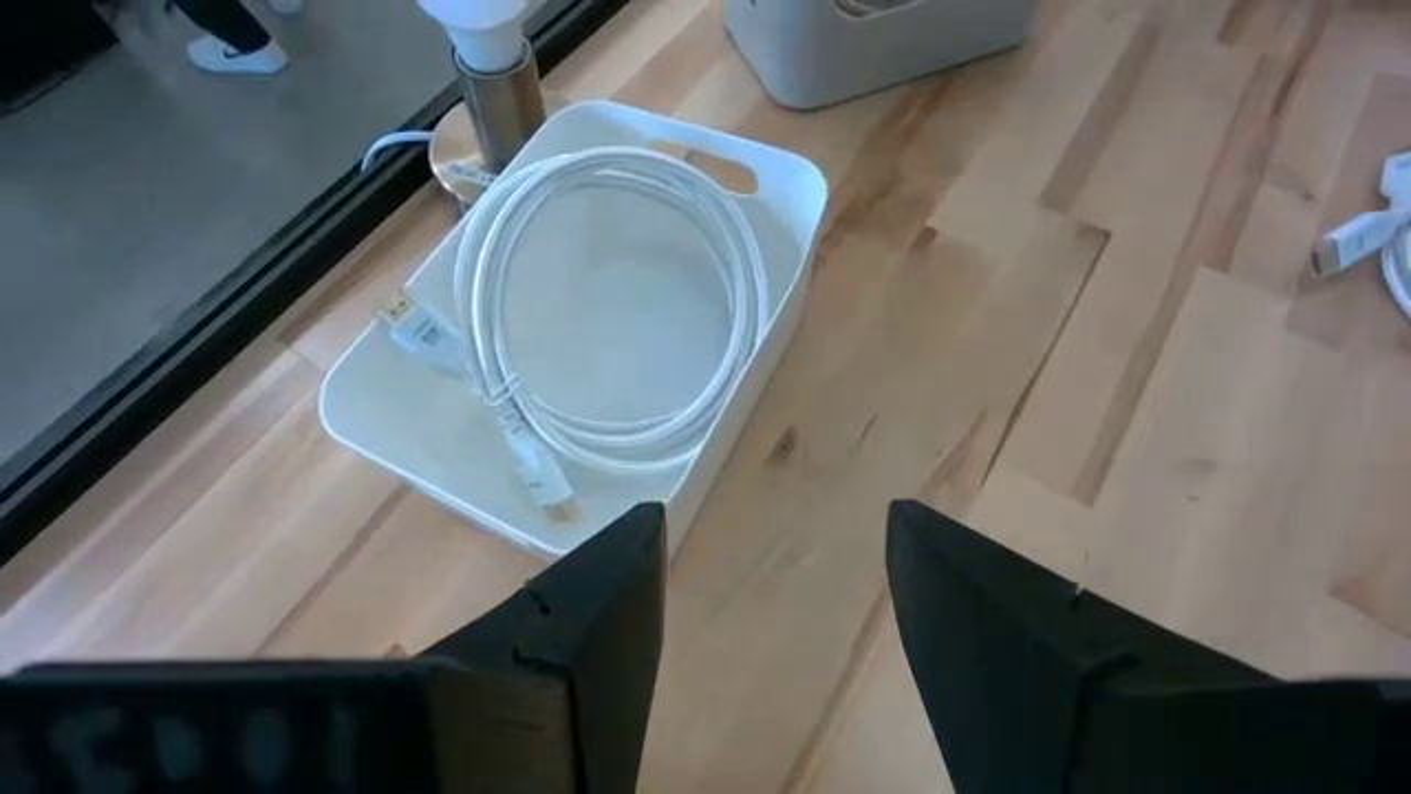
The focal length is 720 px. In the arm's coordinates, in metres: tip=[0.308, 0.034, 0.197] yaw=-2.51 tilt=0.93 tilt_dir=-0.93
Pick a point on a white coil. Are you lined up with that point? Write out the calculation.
White coil: pixel (618, 309)
Going straight down, the gripper lands at: (747, 731)
Gap right in the image ≈ -0.063 m
Gap up in the image ≈ 0.197 m
Image right, in the arm's axes = (cos(yaw), sin(yaw)) = (cos(-2.51), sin(-2.51)) = (-0.807, -0.590)
Image up, in the arm's axes = (-sin(yaw), cos(yaw)) = (0.590, -0.807)
Move = gap right * image right + gap up * image up = -0.063 * (-0.807, -0.590) + 0.197 * (0.590, -0.807) = (0.167, -0.122) m
Target = tip + move = (0.308, 0.034) + (0.167, -0.122) = (0.475, -0.088) m
Length of the move = sqrt(0.167^2 + (-0.122)^2) = 0.207 m
Lined up (within 0.02 m)? 0.207 >= 0.02, so no
